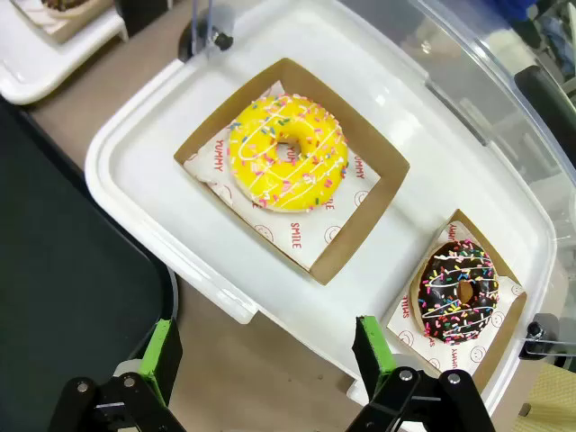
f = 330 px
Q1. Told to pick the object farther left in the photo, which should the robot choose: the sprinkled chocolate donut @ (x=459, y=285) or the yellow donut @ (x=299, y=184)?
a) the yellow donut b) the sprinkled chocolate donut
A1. a

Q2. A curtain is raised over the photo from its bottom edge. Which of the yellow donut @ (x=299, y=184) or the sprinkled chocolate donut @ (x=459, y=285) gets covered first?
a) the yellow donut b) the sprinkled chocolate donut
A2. b

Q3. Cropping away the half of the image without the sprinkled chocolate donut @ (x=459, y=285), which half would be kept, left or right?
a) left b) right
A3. b

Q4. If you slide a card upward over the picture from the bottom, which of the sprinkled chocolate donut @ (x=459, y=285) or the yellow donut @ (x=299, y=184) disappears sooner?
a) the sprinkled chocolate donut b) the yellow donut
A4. a

